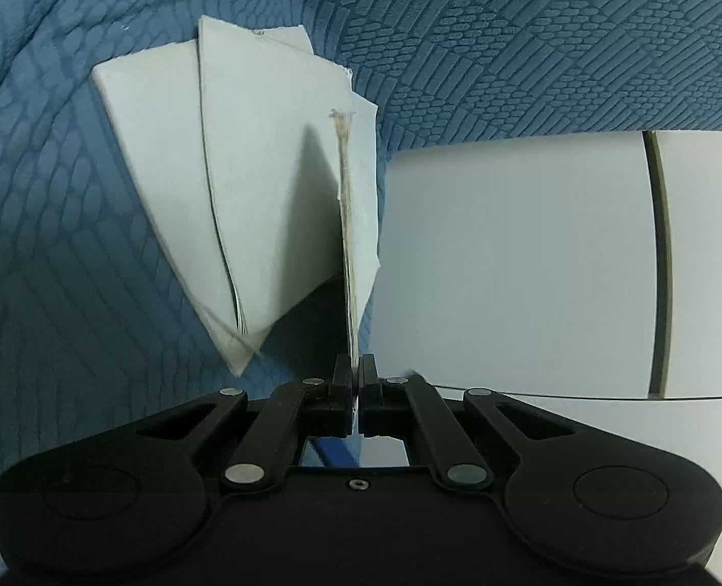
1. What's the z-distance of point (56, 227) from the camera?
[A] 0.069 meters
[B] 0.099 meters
B
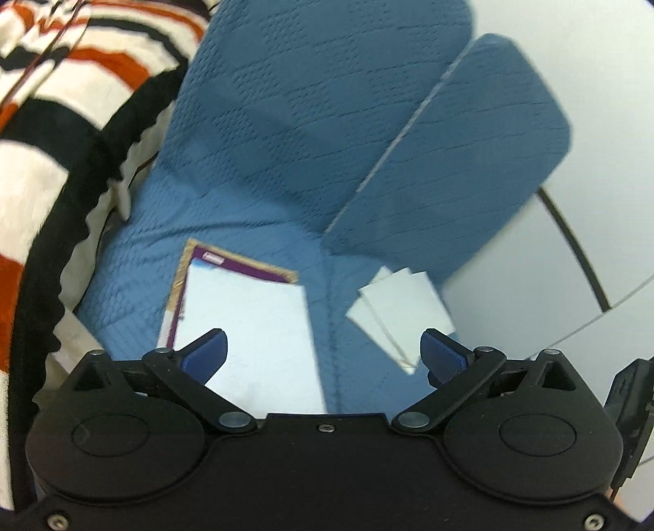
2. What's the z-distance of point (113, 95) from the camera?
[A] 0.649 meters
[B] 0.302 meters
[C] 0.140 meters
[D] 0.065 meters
B
